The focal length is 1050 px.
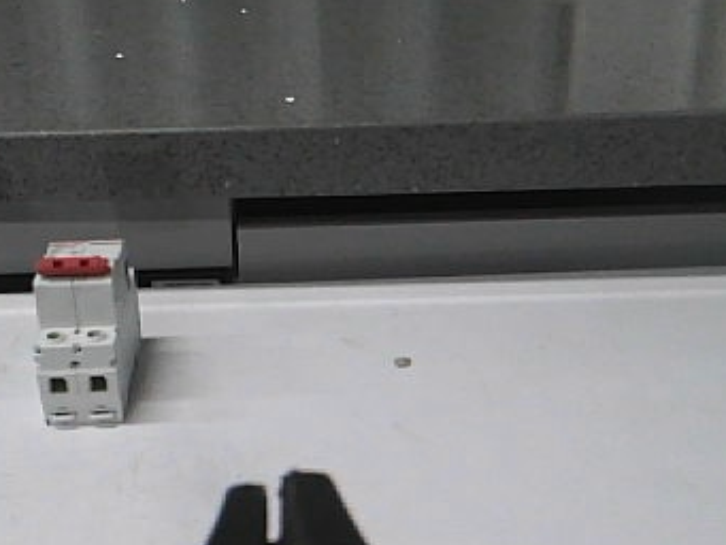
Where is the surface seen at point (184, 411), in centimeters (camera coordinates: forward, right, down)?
(47.5, -8.2, 6.4)

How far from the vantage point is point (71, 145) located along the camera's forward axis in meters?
0.531

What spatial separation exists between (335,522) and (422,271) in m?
0.505

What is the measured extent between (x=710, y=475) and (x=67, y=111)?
36.7 centimetres

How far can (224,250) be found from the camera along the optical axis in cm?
58.5

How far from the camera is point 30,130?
532 mm

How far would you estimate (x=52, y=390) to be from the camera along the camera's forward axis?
0.452 meters

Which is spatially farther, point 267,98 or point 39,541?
point 267,98

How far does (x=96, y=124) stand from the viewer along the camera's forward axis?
0.544 meters

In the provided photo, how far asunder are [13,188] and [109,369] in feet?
0.476

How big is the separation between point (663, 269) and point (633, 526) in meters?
0.233

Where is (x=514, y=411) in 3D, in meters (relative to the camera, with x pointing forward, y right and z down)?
(0.480, 0.067, 0.063)

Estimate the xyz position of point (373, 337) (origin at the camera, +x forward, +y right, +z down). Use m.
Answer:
(0.539, 0.005, 0.033)

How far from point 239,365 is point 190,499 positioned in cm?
10.6

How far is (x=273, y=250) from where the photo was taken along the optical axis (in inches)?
23.25

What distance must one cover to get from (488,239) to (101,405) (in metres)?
0.246

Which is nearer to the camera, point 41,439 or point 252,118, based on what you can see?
point 41,439

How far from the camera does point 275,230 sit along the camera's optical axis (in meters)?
0.584

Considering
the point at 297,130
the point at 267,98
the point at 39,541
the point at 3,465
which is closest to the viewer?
the point at 39,541

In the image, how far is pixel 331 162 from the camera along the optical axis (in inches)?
21.60

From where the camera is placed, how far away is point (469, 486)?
0.429 meters

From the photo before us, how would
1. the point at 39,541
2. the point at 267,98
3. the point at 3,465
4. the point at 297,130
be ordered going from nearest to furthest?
1. the point at 39,541
2. the point at 3,465
3. the point at 297,130
4. the point at 267,98

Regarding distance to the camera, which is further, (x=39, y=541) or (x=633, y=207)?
(x=633, y=207)
